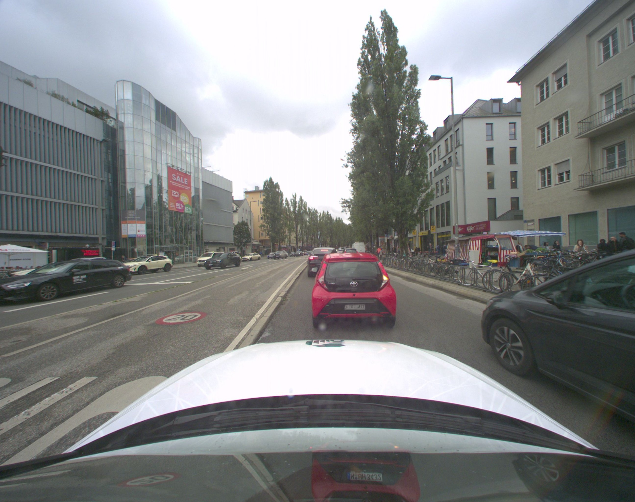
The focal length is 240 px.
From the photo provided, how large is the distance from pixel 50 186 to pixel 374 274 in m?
39.4

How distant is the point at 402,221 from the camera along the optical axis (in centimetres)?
2769

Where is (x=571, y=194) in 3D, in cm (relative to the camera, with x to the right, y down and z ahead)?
(2021, -436, 1922)

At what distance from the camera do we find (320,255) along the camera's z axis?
40.7 ft

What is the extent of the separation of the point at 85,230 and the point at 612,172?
177 feet

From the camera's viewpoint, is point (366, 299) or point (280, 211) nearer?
point (366, 299)

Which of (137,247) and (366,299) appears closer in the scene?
(366,299)

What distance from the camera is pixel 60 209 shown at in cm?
2880

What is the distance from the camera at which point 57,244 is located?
97.5ft

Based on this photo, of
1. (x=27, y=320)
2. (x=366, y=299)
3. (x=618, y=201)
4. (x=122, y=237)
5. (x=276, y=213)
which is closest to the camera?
(x=366, y=299)

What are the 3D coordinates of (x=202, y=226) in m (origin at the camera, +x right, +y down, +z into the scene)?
(-22.33, -4.25, 44.53)

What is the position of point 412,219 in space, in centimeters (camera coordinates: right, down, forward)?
(1046, -346, 2749)

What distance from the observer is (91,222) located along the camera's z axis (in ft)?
105

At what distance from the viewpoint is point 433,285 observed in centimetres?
942

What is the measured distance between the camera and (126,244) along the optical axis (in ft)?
121

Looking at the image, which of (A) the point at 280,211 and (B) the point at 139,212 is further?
(A) the point at 280,211

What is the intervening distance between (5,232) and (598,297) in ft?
136

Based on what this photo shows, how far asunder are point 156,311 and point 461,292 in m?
8.86

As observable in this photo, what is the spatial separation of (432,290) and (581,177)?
20322 millimetres

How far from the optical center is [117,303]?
697cm

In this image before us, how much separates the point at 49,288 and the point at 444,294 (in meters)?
14.0

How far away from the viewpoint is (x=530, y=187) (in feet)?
75.7

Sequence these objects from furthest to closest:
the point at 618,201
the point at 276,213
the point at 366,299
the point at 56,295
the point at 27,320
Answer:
1. the point at 276,213
2. the point at 618,201
3. the point at 56,295
4. the point at 27,320
5. the point at 366,299
